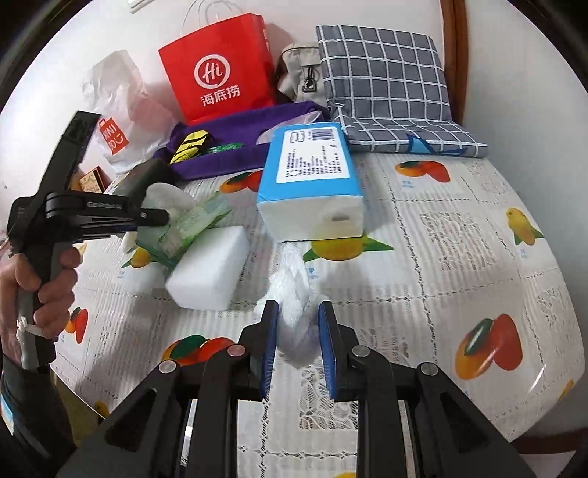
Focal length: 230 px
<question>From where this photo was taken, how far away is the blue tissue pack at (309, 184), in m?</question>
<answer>I'd estimate 0.185 m.</answer>
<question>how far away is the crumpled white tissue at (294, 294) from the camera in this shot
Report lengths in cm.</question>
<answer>Close to 11.6 cm.</answer>
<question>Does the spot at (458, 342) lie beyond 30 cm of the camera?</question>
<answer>No.</answer>
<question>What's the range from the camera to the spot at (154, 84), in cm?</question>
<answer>It's 42.6 cm away.</answer>
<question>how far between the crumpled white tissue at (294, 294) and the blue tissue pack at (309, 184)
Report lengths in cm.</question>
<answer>Best guess: 10.4 cm.</answer>
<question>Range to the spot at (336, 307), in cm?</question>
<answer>It's roughly 17.4 cm from the lens.</answer>
